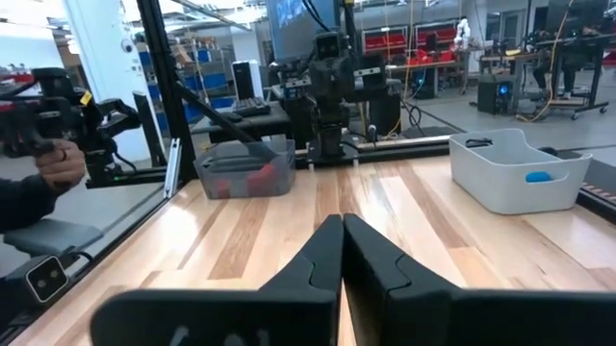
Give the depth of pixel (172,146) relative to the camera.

73.8 cm

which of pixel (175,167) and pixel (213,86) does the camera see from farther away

Pixel (213,86)

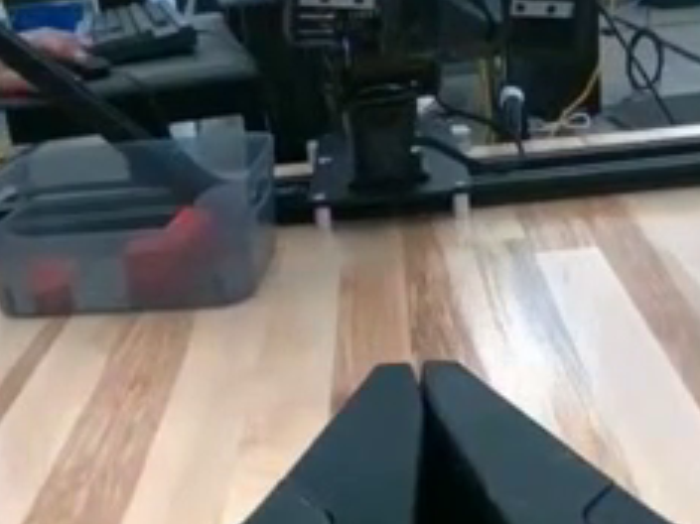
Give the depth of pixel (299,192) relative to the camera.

77.7 cm

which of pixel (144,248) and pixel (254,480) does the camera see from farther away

Pixel (144,248)

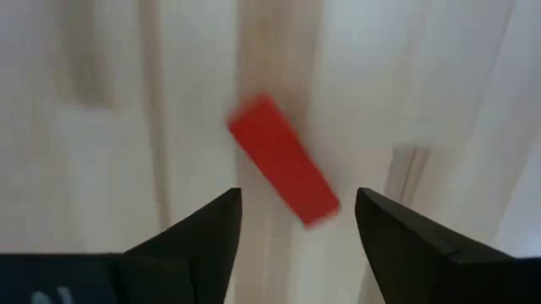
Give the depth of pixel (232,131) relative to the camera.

13.1 cm

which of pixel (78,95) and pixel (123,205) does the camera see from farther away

Pixel (123,205)

